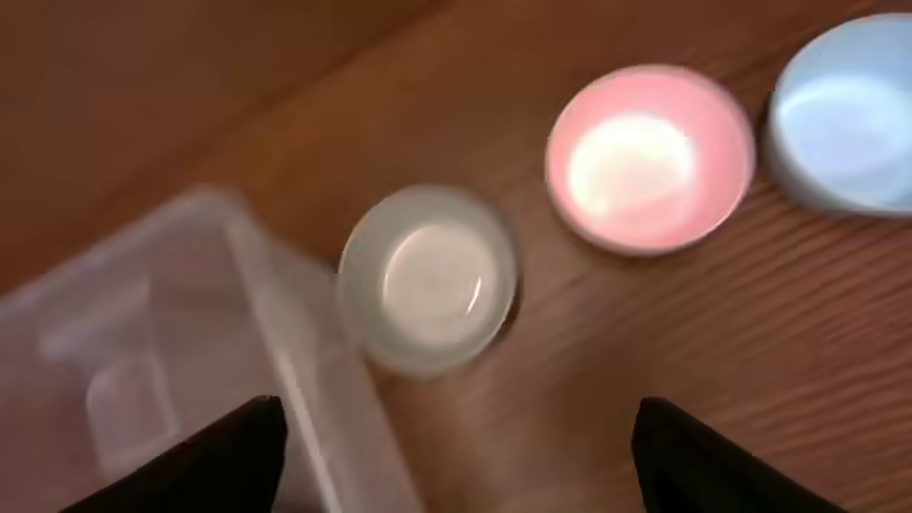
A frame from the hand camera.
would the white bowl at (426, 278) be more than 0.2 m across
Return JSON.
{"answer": false}

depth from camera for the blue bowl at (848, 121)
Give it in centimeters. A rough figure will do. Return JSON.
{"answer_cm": 30}

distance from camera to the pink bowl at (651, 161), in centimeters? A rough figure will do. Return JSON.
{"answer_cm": 32}

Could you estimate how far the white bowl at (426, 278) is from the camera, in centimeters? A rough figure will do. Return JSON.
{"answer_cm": 35}

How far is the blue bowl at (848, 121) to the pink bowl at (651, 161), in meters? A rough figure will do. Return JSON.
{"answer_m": 0.13}

